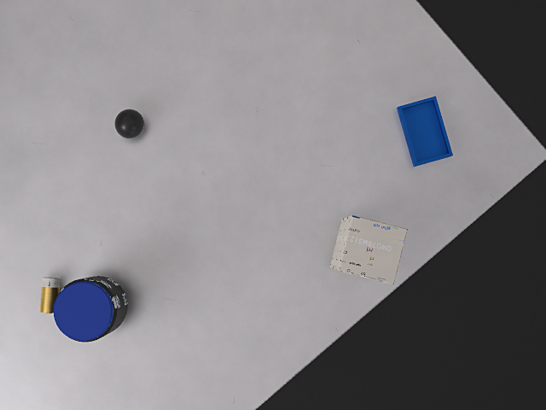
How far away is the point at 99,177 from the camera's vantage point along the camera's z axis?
1516mm

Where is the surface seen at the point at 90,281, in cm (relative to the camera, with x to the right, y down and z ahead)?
(-24.7, 10.3, 139.7)

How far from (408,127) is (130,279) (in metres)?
0.464

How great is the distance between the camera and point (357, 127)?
1520 millimetres

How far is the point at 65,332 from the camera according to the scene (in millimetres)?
1377

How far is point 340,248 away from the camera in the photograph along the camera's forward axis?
4.527 ft

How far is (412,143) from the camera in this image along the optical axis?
1.517 metres

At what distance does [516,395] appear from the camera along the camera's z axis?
2.262 metres

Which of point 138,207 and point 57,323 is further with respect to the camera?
point 138,207

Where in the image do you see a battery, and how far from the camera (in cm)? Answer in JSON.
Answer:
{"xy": [49, 294], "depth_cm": 148.4}

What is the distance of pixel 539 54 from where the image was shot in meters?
2.290

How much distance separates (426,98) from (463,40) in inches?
32.88

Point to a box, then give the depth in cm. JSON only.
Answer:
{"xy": [368, 248], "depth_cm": 131.0}

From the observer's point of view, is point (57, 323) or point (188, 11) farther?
point (188, 11)

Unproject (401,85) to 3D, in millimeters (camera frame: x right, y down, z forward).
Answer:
(189, -175, 1523)

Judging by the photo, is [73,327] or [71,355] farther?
[71,355]

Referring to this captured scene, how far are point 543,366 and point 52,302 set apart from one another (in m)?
1.217

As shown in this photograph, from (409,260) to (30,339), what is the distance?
0.566m

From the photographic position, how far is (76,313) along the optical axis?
137.8cm
